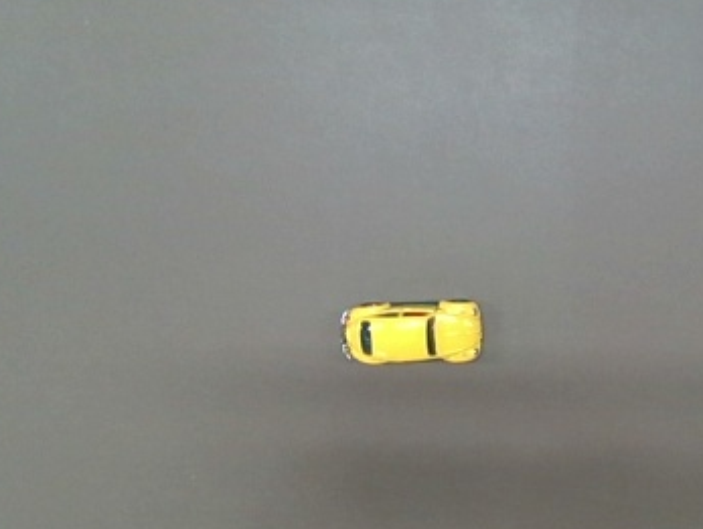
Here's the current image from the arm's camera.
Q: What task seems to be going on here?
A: No task is clearly under way, as no gripper or hand is visible and nothing is being handled.
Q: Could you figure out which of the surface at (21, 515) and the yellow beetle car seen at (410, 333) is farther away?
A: surface at (21, 515)
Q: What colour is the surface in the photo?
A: The surface is a plain grey.
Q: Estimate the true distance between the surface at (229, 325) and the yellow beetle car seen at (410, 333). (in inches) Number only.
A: 6.0
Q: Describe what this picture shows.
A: A small yellow toy car, shaped like a Beetle, sits alone on a plain grey surface, seen from above.
